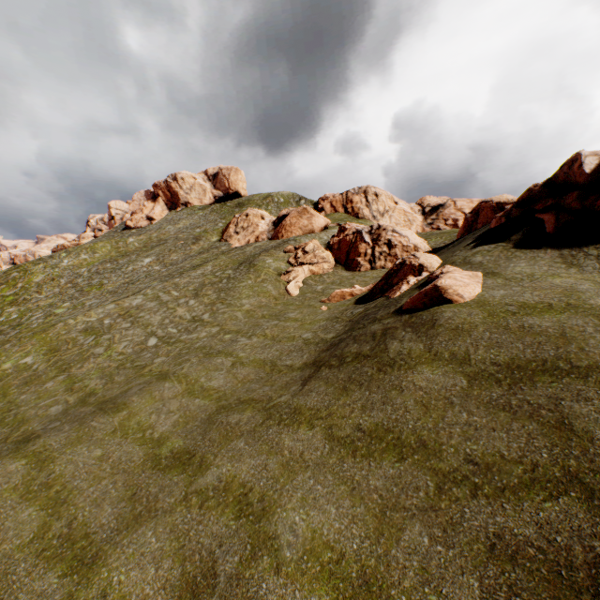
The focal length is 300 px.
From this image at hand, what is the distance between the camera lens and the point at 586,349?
8.56 meters

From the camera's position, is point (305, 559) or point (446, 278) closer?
point (305, 559)

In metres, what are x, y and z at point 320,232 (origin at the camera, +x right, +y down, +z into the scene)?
(3.20, -10.79, 47.62)

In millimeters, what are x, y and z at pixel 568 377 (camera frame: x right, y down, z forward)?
(7183, 2069, 8023)

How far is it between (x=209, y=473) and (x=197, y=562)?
2431mm

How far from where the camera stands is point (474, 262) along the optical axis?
16234 mm

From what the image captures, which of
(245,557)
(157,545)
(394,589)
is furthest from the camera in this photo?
(157,545)

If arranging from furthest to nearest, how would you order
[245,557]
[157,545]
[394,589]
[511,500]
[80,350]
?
[80,350]
[157,545]
[245,557]
[511,500]
[394,589]

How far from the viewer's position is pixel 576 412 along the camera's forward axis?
715 cm

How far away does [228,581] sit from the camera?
20.8ft

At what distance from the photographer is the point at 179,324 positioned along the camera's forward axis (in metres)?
26.2

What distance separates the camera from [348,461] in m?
8.40

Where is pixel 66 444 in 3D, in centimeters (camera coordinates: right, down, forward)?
(-951, 589, 1220)

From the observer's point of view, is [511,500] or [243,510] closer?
[511,500]

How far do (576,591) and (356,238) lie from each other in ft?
113

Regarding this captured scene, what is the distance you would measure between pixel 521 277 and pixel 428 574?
12.4 meters

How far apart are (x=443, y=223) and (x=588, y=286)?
55279mm

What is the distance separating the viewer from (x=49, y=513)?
9211 millimetres

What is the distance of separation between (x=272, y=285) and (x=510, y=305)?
72.5 feet

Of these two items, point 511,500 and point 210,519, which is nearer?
point 511,500

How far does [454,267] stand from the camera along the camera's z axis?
630 inches

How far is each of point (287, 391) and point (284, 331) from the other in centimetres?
867

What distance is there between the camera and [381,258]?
34625 millimetres
